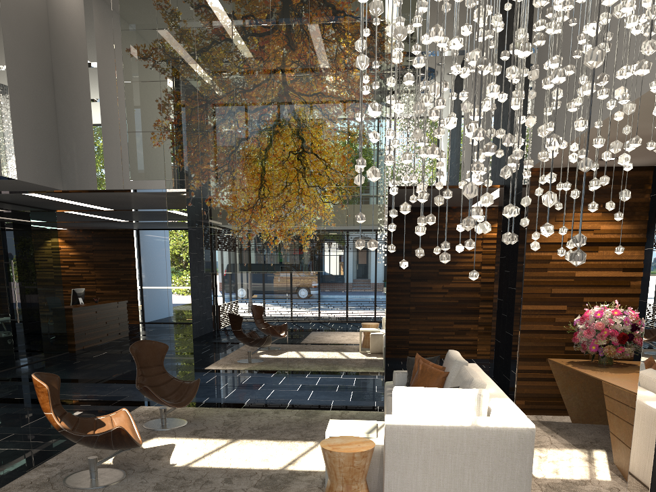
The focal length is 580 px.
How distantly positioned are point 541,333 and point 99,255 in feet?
47.4

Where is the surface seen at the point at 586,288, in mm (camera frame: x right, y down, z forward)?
(2918, 480, 6662)

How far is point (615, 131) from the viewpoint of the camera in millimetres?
4969

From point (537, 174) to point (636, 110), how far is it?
7.93 ft

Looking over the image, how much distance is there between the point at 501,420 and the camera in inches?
155

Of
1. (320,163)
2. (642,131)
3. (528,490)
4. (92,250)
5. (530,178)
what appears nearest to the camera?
(528,490)

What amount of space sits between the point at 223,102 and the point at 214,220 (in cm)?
137

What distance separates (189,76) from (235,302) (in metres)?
2.89

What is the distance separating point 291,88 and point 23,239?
6.11m

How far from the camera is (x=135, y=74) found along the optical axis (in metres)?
7.66

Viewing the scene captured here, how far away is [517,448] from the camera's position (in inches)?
150

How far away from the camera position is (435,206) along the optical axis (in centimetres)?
1110

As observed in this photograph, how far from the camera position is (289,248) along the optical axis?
7433 millimetres

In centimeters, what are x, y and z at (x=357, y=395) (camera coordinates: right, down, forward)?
(41, 202, 778)

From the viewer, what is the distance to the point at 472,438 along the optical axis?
12.6ft

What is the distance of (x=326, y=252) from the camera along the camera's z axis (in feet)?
27.3

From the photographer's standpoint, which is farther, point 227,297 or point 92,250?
point 92,250

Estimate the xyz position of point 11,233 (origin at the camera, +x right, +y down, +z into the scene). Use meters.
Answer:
(-5.43, -0.19, 10.29)

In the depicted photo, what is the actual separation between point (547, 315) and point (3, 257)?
8638 millimetres

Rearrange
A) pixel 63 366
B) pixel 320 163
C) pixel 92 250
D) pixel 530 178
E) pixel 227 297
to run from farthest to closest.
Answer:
pixel 92 250, pixel 63 366, pixel 227 297, pixel 320 163, pixel 530 178

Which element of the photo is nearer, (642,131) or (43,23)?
(642,131)

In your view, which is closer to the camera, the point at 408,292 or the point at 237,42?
the point at 237,42

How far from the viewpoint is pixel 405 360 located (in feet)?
35.4
